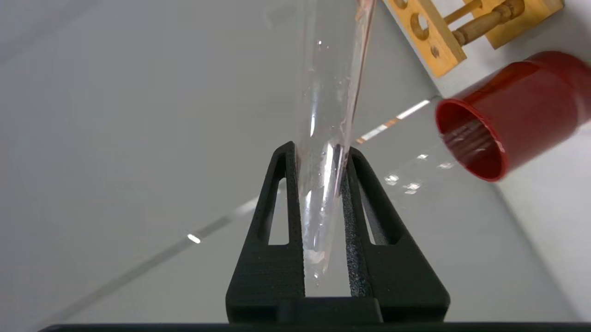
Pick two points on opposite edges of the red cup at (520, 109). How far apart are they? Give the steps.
Actual size ≈ 7.3 cm
Endpoints: (499, 70), (543, 152)
Size in the image = √((543 - 499)² + (152 - 70)²) = 93 px
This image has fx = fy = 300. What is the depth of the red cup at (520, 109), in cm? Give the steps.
Distance from the camera = focal length · actual size / size in the image = 300 · 7.3 / 93 = 23.5 cm
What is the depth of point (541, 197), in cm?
34.9
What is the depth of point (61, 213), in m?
0.469
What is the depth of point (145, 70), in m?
0.457
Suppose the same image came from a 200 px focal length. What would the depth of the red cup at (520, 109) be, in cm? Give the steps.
Distance from the camera = focal length · actual size / size in the image = 200 · 7.3 / 93 = 15.7 cm
